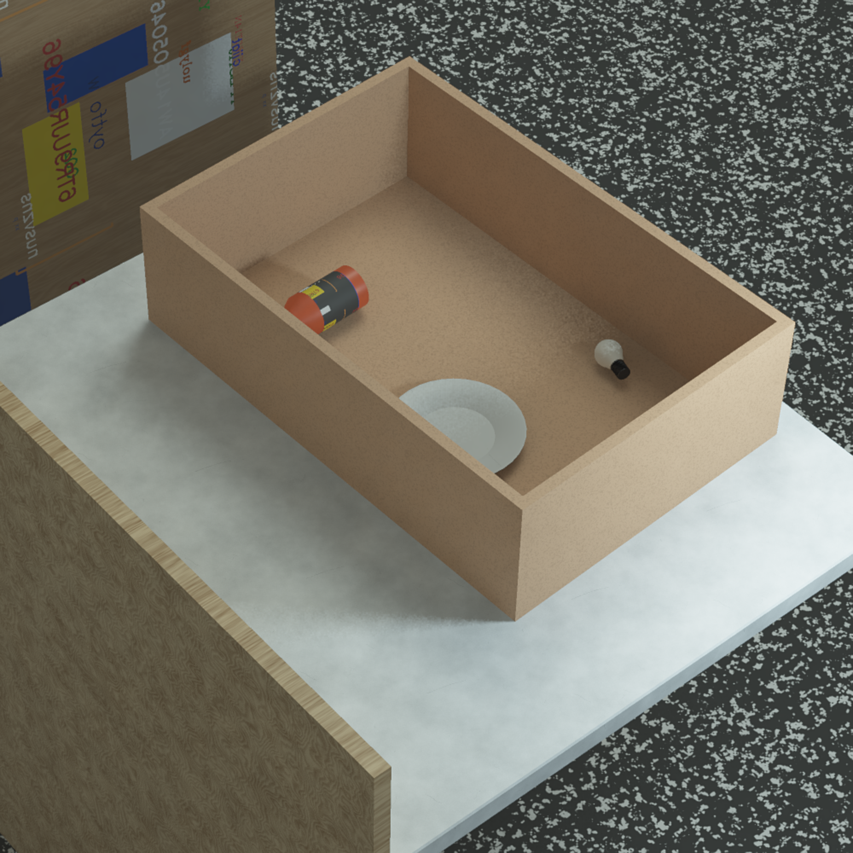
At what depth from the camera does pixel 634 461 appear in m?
2.675

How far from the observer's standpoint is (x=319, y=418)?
2791 mm

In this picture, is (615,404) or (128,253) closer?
(615,404)

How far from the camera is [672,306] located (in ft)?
9.467

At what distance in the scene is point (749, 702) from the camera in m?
3.545

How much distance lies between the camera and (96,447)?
2.847m

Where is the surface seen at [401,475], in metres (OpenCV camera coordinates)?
(-0.026, 0.051, 2.716)

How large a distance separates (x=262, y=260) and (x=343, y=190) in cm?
13.1

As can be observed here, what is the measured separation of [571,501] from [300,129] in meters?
0.607

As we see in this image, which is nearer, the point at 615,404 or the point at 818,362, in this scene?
the point at 615,404

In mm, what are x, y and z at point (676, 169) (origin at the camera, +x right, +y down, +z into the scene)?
(410, -423, 4313)

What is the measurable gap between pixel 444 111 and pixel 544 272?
0.719 feet

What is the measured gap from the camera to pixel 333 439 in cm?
279.0

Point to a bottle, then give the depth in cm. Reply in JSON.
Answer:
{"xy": [329, 299], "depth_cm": 294.3}

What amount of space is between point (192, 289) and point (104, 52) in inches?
20.58

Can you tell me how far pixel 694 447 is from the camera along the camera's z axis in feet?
9.037

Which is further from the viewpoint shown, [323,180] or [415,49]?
[415,49]

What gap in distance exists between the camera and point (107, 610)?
2.668 metres
